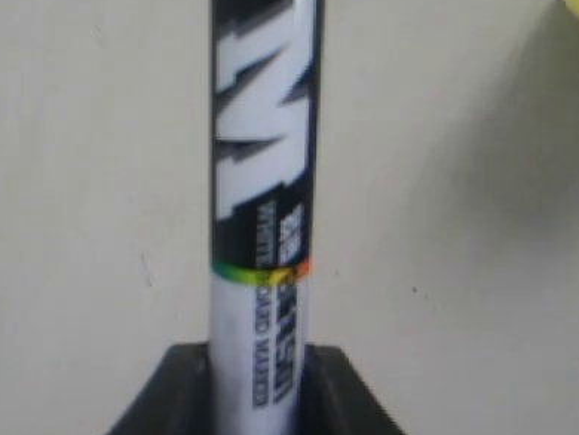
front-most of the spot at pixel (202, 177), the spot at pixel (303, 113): the spot at pixel (303, 113)
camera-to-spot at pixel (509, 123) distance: 11.4 inches
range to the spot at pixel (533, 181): 11.6 inches
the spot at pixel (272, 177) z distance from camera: 3.6 inches
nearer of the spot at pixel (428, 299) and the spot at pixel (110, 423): the spot at pixel (428, 299)
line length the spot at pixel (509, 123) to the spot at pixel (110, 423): 10.6 inches
